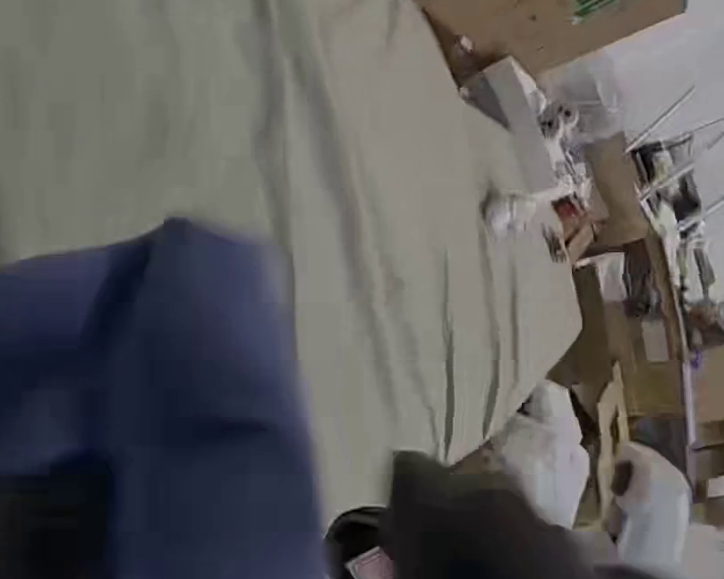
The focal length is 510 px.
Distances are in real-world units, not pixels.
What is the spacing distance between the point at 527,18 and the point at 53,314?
3.142ft

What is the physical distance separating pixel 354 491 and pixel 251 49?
29.2 centimetres

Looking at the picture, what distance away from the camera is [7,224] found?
15.8 centimetres

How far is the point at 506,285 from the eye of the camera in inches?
25.41

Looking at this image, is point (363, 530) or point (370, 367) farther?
point (370, 367)

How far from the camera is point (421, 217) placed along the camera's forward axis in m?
0.47

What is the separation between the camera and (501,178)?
78.4cm

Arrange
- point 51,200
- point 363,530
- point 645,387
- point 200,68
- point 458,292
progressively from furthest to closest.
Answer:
point 645,387 > point 458,292 > point 200,68 > point 363,530 > point 51,200

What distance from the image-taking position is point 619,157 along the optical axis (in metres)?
1.61

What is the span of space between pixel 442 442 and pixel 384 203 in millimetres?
199

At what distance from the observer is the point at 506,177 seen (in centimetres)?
80.6

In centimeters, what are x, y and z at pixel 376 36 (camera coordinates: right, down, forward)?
(2.4, -26.9, 50.5)

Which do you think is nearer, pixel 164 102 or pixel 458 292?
pixel 164 102

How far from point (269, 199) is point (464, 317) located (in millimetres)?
268

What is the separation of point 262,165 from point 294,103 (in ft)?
0.23

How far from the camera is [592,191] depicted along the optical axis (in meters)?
1.53

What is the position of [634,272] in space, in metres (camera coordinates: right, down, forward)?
(0.940, -0.041, 1.622)

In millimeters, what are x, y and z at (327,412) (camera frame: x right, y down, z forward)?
(-18, 72, 293)

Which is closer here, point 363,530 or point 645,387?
point 363,530

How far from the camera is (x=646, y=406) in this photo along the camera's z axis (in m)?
1.57

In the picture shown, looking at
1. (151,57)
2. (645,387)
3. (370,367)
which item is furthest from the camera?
(645,387)

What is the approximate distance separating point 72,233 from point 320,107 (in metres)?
0.23

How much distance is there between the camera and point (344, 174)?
0.36m
